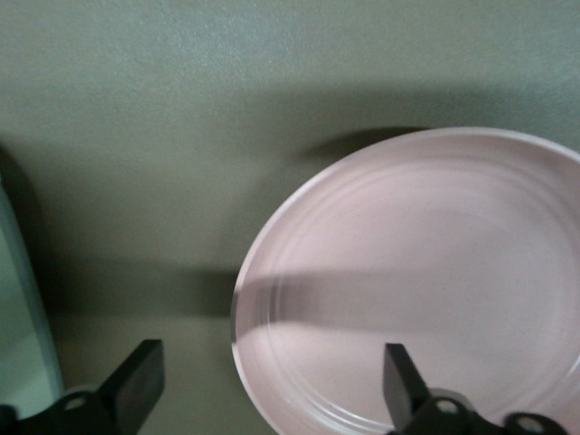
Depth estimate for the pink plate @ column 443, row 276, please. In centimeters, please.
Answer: 19.2 centimeters
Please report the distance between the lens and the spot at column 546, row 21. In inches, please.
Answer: 6.1 inches
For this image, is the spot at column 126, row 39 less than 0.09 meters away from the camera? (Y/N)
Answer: N
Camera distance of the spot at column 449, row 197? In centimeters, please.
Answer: 17.8 centimeters
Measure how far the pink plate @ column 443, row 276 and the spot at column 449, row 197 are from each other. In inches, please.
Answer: 1.6 inches
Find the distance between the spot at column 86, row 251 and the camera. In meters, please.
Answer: 0.200 meters
